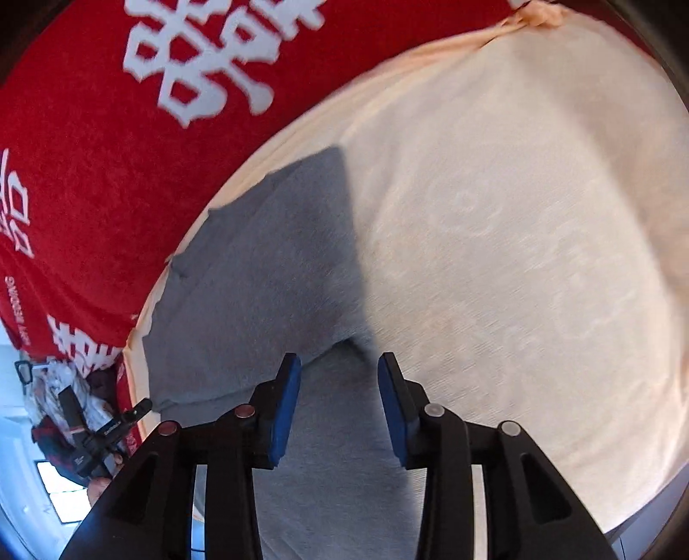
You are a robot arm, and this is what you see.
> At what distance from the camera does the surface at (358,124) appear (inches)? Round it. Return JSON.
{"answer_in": 8}
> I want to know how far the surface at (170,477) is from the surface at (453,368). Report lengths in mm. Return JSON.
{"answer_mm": 147}
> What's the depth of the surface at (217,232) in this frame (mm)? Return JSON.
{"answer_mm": 294}
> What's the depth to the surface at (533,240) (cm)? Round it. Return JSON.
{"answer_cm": 12}
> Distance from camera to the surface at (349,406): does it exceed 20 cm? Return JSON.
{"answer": false}
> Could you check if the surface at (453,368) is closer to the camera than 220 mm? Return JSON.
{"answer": true}
